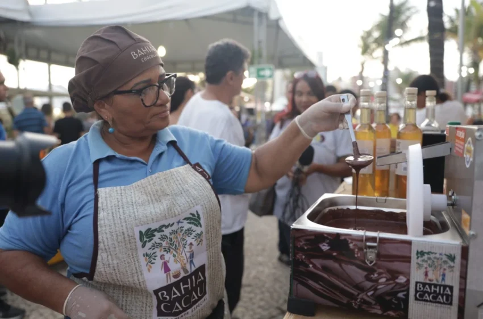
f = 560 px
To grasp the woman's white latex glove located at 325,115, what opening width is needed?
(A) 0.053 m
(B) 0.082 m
(B)

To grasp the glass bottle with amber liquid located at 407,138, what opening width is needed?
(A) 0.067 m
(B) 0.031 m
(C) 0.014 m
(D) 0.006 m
(A)

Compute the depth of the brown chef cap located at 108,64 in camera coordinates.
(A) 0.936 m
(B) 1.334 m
(B)

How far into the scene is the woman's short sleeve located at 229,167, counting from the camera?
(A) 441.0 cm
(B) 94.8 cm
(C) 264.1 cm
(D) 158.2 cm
(D)

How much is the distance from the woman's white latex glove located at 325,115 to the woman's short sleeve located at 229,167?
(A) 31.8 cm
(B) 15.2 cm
(A)

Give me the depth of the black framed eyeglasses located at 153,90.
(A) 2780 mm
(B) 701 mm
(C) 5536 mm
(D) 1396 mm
(D)

